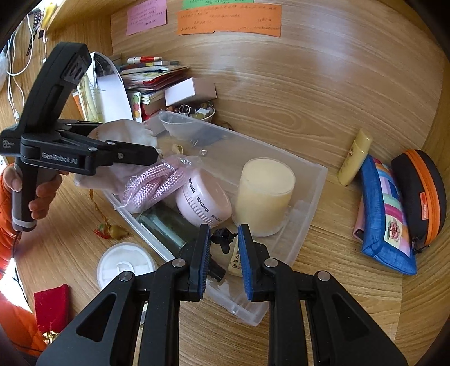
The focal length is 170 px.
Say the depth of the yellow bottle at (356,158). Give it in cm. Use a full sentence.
The range from the camera to the yellow bottle at (356,158) is 21.2 cm.
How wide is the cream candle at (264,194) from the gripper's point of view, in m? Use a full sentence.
From the image, the width of the cream candle at (264,194) is estimated at 0.051 m.
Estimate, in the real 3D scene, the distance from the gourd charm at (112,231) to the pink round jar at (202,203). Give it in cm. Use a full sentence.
The Euclidean distance from the gourd charm at (112,231) to the pink round jar at (202,203) measures 12.2 cm.
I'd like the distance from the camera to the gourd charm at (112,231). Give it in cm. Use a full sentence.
From the lens, the gourd charm at (112,231) is about 17.3 cm away.
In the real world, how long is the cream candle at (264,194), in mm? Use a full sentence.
Measured along its longest side, the cream candle at (264,194) is about 85 mm.
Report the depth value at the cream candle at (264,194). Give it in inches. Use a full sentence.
The z-distance from the camera to the cream candle at (264,194) is 5.8 in.
